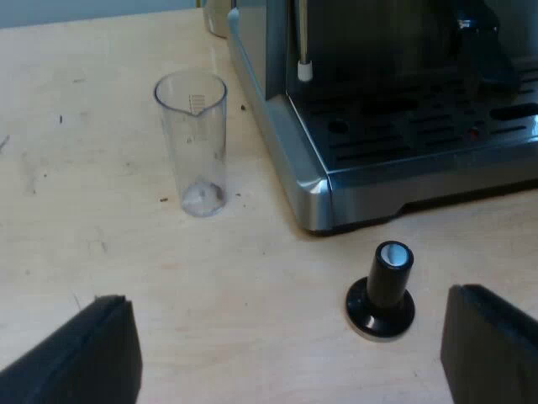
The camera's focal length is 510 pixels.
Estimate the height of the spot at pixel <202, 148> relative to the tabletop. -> ~7.7 cm.
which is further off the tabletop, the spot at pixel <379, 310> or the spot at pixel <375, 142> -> The spot at pixel <375, 142>.
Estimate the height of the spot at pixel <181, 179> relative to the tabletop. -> ~3.8 cm.
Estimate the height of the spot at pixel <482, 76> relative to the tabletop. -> ~19.1 cm.
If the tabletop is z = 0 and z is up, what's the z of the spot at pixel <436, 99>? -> ~5.4 cm.
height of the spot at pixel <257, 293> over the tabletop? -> ~0.0 cm.
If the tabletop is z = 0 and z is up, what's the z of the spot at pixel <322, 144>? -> ~5.6 cm.
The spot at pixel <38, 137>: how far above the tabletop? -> ~0.0 cm.
